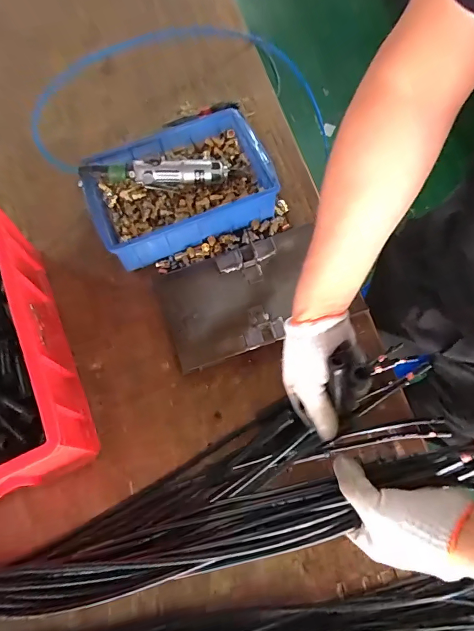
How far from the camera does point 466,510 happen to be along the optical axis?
0.354 metres

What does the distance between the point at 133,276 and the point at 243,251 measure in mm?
189

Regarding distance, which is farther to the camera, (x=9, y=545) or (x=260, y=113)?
(x=260, y=113)

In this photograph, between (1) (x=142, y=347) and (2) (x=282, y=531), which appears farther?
(1) (x=142, y=347)

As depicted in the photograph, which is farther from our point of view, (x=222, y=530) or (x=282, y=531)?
(x=222, y=530)

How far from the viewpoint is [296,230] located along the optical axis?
686 millimetres

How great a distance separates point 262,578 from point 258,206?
52.7cm

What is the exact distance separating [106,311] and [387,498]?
18.95 inches

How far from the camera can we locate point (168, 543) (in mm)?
492

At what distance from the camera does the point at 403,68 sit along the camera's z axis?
1.080ft

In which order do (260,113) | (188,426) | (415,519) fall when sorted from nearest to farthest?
1. (415,519)
2. (188,426)
3. (260,113)

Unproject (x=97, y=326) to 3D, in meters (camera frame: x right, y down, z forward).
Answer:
(-0.222, 0.018, 0.648)

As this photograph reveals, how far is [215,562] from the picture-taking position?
45.2 cm

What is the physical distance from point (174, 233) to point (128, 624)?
52.0cm

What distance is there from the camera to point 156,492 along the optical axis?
548mm

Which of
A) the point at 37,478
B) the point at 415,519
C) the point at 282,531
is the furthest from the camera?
the point at 37,478

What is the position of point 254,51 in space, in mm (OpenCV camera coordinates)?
(39, -596, 918)

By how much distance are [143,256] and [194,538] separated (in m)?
0.415

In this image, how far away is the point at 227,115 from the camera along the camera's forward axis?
714mm

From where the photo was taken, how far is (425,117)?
1.146 feet

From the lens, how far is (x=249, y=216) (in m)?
0.677

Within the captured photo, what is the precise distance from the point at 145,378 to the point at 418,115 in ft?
1.585

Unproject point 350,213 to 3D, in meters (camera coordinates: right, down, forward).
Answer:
(0.113, -0.101, 0.403)
